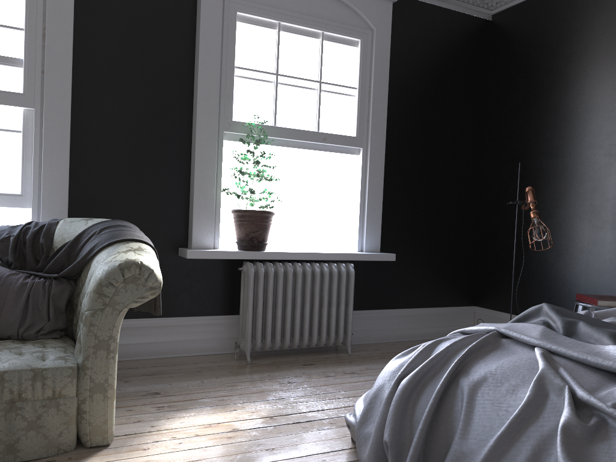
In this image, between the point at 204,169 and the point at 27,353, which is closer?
the point at 27,353

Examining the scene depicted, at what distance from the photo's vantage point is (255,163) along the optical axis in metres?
4.34

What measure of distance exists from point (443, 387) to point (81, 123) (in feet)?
10.9

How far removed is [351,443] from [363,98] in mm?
3277

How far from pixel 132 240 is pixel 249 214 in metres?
1.48

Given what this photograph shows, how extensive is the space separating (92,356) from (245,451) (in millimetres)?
899

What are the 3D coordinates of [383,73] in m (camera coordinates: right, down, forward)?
(0.72, -1.61, 5.09)

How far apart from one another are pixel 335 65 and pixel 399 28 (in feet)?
2.95

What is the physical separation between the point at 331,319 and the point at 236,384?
121cm

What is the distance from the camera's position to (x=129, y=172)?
14.0ft

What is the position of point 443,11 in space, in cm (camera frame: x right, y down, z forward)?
(141, -239, 553)

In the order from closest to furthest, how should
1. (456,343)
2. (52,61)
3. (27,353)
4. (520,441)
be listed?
(520,441) < (456,343) < (27,353) < (52,61)

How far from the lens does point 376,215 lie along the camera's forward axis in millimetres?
5136

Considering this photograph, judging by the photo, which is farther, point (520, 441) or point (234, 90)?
point (234, 90)

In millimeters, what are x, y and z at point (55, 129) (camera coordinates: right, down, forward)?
(-1836, -820, 3881)

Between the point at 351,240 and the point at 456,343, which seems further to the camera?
the point at 351,240

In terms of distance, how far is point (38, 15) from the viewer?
3.82 m

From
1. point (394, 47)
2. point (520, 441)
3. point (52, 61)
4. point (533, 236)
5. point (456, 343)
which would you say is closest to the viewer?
point (520, 441)

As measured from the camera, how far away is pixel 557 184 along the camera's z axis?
5016 mm

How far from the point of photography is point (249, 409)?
130 inches

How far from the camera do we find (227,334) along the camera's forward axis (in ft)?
15.3

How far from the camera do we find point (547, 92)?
5.15m

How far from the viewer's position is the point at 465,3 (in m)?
5.61
